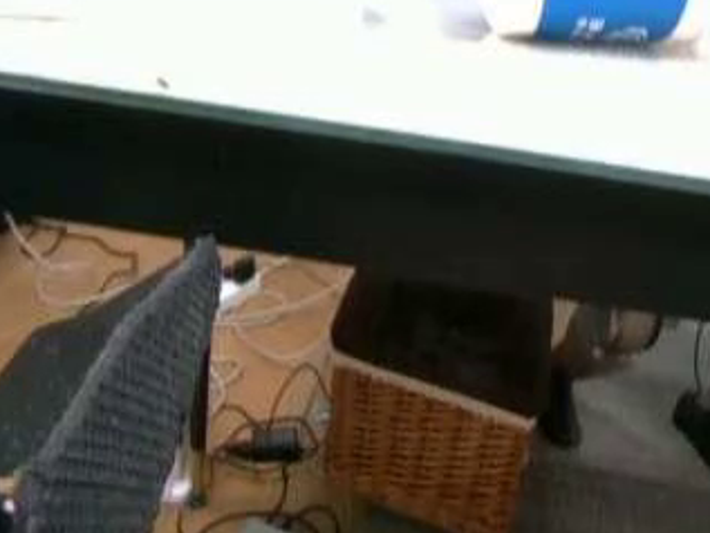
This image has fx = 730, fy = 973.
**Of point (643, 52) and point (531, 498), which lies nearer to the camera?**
point (643, 52)

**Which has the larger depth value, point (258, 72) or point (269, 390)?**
point (269, 390)

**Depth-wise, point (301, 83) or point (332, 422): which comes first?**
point (301, 83)

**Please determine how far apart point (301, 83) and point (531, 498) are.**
98.7 cm

